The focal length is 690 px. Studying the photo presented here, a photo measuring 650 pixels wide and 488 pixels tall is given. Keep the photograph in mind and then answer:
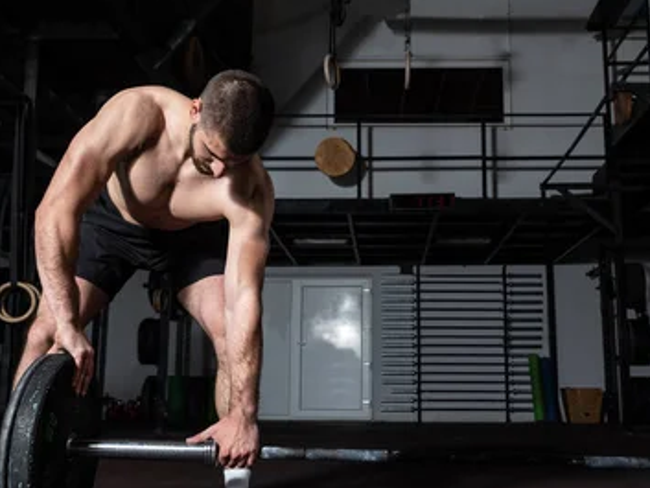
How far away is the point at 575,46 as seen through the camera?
5854mm

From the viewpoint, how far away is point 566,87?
5791 millimetres

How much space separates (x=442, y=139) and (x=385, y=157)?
520mm

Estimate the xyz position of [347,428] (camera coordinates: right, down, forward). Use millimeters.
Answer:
(160, 1305, 4894)

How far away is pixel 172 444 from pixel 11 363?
1854 millimetres

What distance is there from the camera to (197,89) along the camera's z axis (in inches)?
183

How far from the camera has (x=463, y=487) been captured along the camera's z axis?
6.85 ft

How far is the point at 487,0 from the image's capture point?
605 centimetres

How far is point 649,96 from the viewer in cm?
311

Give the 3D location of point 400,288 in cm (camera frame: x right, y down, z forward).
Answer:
(67, 39, 607)

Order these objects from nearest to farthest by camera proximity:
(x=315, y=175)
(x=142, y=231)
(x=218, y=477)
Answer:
(x=142, y=231), (x=218, y=477), (x=315, y=175)

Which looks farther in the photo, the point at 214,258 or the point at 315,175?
the point at 315,175

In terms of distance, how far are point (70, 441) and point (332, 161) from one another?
4385 mm

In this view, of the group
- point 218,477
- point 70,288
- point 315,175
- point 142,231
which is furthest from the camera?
point 315,175

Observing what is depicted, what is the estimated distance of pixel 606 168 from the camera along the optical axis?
4178 millimetres

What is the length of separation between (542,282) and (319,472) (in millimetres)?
3989

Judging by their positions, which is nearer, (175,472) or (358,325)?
(175,472)

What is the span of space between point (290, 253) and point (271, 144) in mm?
939

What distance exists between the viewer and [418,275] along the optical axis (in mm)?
6061

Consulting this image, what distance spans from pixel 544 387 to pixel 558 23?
3.12 metres

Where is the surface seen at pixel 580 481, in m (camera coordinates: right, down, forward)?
(0.84, 0.78, 2.20)

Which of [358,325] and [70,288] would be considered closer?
[70,288]

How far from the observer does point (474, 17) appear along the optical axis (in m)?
6.03
